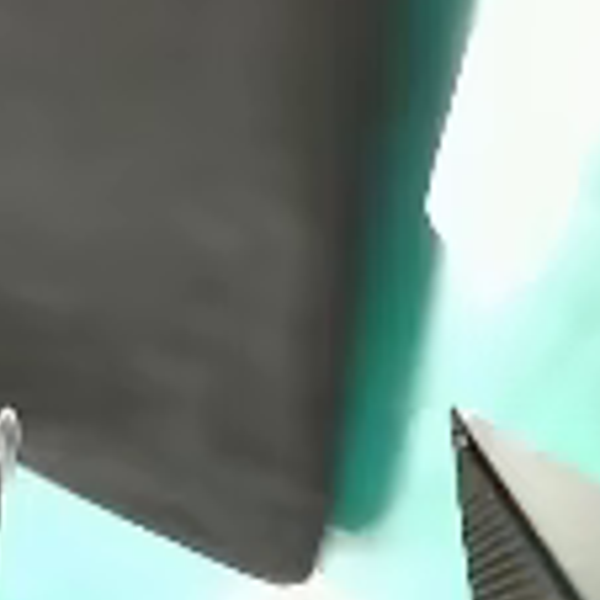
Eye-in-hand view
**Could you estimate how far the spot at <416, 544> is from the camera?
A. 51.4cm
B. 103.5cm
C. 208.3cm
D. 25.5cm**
D. 25.5cm

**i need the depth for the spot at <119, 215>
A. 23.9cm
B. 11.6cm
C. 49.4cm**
A. 23.9cm

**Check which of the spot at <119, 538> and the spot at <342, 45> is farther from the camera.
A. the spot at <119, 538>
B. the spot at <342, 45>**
A. the spot at <119, 538>

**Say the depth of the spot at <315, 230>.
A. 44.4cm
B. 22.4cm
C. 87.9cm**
B. 22.4cm

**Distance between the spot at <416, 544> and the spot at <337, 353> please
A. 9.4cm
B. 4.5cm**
B. 4.5cm

